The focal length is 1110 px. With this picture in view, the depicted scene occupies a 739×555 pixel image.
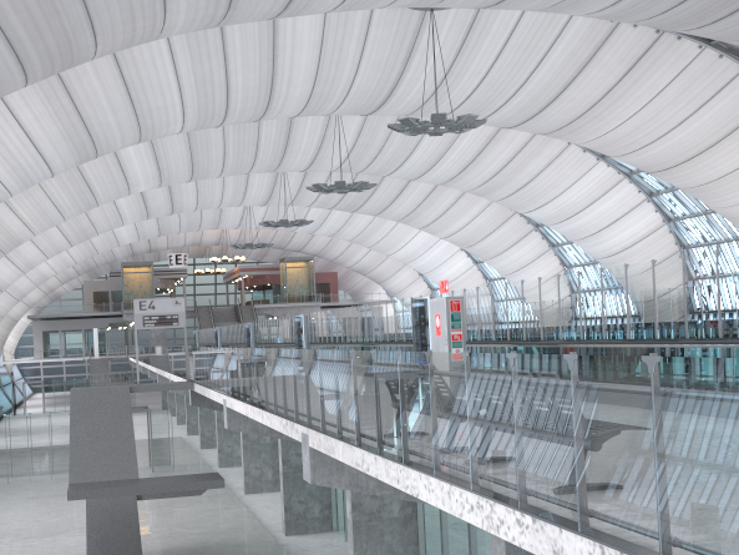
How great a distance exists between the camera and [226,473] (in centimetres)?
5185

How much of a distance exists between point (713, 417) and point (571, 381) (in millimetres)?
1546

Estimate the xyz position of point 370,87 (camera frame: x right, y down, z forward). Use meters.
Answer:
(0.06, -8.55, 50.37)

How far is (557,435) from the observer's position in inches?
263

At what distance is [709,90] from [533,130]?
31.0ft

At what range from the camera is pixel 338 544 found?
3290cm

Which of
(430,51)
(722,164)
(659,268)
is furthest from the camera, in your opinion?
(722,164)

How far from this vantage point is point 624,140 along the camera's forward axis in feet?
181

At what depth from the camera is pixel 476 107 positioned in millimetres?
53422

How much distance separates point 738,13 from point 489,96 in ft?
53.8

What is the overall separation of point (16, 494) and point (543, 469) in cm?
4426

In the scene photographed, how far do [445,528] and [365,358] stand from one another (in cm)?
1303

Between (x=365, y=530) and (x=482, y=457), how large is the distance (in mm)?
17785

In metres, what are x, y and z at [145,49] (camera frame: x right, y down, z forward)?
(-8.79, -8.92, 43.87)

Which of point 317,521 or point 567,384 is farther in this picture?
point 317,521

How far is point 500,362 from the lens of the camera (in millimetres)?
7604

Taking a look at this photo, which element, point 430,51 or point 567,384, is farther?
point 430,51

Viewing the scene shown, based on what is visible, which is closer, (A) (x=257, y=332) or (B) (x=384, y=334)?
(B) (x=384, y=334)

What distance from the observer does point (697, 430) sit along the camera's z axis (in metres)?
5.10

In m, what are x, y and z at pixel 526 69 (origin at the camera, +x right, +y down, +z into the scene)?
(7.03, -9.29, 49.78)

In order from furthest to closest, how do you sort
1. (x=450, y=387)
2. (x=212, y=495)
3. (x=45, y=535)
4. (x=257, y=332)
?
(x=257, y=332)
(x=212, y=495)
(x=45, y=535)
(x=450, y=387)

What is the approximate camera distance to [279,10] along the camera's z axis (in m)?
34.7

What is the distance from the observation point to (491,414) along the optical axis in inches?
307
